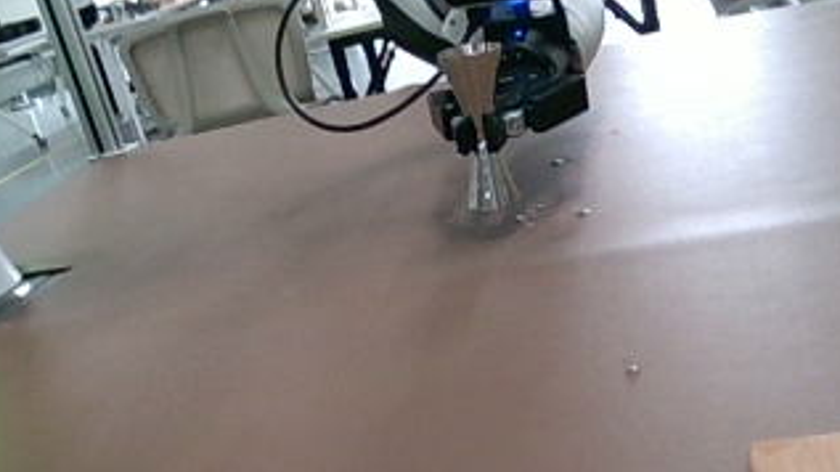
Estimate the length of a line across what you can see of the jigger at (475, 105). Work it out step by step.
Physical size ≈ 14.0 cm
Edge pixels: (467, 43), (490, 214)
Size in the image = √((490 - 467)² + (214 - 43)²) = 173 px
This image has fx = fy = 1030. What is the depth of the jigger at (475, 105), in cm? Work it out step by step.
Distance = focal length · physical size / size in the image = 1030 · 14.0 / 173 = 83.4 cm
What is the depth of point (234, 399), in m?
0.628
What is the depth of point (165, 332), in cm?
77.1
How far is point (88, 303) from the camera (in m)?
0.883
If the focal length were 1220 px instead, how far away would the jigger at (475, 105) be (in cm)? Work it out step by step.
Distance = focal length · physical size / size in the image = 1220 · 14.0 / 173 = 98.7 cm
